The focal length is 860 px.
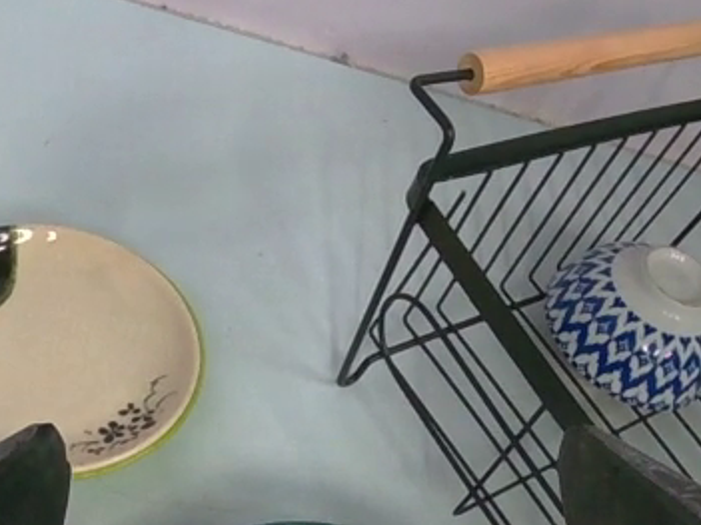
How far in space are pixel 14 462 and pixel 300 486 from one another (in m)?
0.323

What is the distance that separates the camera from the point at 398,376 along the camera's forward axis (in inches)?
18.83

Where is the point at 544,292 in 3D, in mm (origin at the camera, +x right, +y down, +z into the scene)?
(127, 21, 572)

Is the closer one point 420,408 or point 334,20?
point 420,408

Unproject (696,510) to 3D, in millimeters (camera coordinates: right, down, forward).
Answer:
(41, 29, 100)

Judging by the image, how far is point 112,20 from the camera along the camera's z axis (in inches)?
25.24

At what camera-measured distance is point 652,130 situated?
485 millimetres

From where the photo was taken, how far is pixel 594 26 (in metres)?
0.685

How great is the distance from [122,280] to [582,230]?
1.114 ft

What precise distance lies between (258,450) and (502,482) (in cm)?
13.5

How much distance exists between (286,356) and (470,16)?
33.6 cm

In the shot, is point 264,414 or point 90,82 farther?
point 90,82

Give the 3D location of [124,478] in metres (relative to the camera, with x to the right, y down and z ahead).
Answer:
(-0.110, 0.105, 0.405)

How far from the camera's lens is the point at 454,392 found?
1.628 feet

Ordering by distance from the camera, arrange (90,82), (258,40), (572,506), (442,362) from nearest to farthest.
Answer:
(572,506)
(442,362)
(90,82)
(258,40)

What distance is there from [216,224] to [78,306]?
114 mm

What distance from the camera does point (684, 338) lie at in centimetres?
49.9

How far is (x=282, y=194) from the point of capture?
0.571 metres

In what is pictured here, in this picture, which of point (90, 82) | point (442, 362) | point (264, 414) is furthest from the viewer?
point (90, 82)

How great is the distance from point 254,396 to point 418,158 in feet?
0.838

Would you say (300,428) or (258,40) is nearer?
(300,428)

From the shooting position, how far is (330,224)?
22.37 inches

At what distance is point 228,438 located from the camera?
1.436ft
